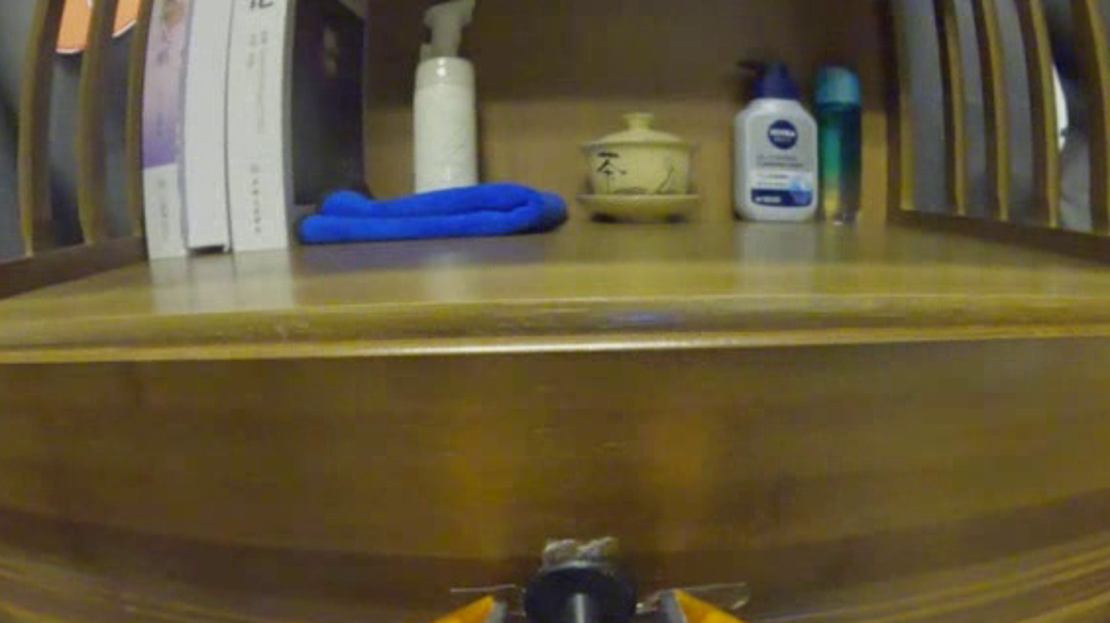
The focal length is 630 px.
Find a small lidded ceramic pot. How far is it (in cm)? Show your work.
Position in the image: (637, 166)
Endpoints: (586, 167), (692, 167)
Size in pixels = 692 - 586 = 106 px
Physical size ~ 7.1 cm
Distance from the camera = focal length * physical size / size in pixels = 630 * 7.1 / 106 = 42.2 cm
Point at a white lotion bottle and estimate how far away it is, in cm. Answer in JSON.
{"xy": [775, 146], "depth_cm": 43.3}
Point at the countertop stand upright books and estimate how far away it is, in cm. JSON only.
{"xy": [242, 81], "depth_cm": 28.5}
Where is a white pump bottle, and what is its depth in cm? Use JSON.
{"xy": [444, 101], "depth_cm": 40.5}
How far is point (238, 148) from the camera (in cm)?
29.8
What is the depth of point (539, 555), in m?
0.14
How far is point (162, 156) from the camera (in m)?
0.30
